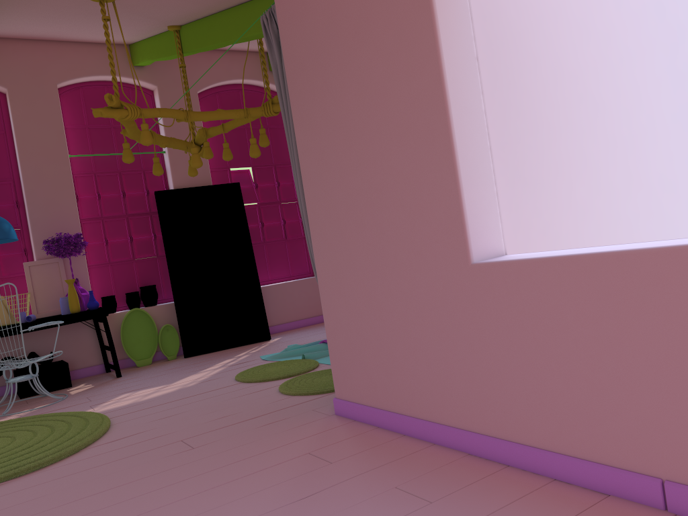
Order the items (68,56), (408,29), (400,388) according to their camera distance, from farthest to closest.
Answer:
(68,56) > (400,388) > (408,29)

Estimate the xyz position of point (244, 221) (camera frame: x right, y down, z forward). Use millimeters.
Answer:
(-1363, -598, 8194)

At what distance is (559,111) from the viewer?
10.7 ft

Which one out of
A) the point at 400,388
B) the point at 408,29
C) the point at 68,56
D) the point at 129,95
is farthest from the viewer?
the point at 129,95

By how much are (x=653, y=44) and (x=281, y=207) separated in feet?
19.9

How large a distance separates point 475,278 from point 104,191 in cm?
630

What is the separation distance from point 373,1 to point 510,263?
153 centimetres

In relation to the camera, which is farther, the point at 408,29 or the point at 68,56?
the point at 68,56

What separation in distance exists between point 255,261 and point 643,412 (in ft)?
23.4

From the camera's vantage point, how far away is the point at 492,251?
281 cm

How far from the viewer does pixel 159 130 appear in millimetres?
8135

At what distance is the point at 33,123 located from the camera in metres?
7.12

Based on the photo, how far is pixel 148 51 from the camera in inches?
282

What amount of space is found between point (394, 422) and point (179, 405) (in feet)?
7.48

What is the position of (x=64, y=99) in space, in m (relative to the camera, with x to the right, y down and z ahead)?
(-3.53, -2.08, 7.52)

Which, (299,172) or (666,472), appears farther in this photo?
(299,172)

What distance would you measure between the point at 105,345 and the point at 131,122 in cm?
343

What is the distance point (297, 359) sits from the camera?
607cm

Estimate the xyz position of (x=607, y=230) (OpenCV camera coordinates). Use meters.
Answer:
(1.51, -0.20, 3.43)

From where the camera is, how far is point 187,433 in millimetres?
4053

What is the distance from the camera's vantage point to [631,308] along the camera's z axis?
2105 millimetres

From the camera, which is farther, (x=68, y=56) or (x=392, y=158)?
(x=68, y=56)

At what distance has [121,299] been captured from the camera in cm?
776
